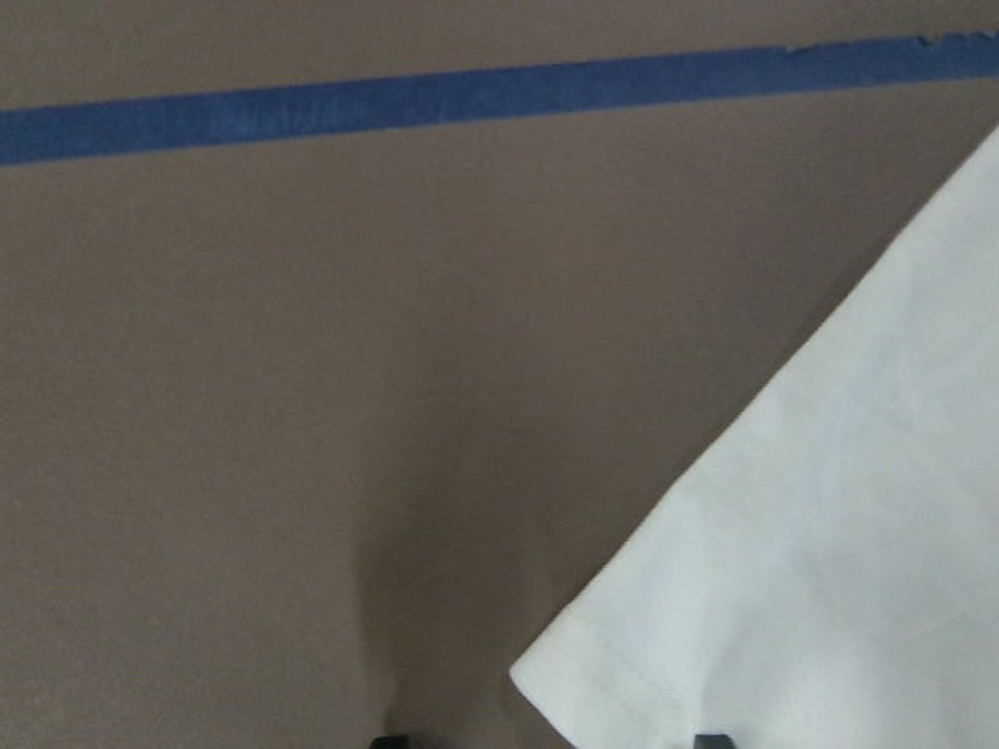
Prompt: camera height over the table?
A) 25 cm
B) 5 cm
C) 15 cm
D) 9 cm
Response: C)

